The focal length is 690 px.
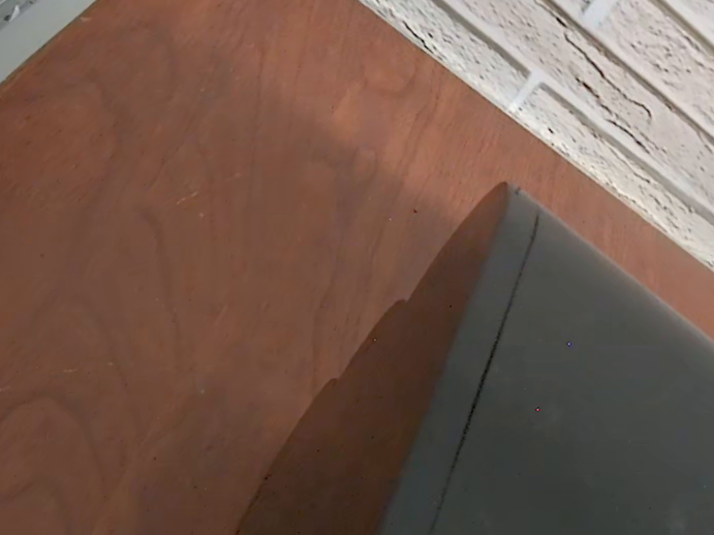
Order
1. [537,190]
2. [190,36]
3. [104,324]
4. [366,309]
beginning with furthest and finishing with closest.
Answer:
[537,190] → [190,36] → [366,309] → [104,324]

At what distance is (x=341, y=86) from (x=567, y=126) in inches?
7.14

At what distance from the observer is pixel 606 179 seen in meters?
0.523

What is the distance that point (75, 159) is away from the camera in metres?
0.344

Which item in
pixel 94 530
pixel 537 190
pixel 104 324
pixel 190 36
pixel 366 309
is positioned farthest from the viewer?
pixel 537 190

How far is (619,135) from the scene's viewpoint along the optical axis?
500mm

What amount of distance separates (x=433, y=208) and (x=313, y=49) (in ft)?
0.374

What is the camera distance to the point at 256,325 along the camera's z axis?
1.098 ft

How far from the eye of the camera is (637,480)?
0.432ft

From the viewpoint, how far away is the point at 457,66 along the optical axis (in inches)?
20.29

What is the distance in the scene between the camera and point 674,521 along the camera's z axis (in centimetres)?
13.0

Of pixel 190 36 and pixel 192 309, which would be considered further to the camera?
pixel 190 36

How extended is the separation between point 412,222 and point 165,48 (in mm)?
150

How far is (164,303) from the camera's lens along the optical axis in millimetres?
325

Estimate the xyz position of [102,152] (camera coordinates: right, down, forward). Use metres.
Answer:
(-0.107, -0.046, 0.351)

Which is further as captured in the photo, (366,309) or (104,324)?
(366,309)

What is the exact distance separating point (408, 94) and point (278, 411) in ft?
0.729

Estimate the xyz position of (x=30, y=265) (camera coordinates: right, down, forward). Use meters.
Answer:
(-0.123, 0.001, 0.313)

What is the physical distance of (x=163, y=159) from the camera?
36.2 centimetres

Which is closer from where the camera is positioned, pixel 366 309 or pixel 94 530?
pixel 94 530

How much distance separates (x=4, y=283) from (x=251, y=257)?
0.096 meters

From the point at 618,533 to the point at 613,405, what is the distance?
0.087ft

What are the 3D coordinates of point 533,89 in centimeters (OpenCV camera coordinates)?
(13.2, -12.1, 50.3)
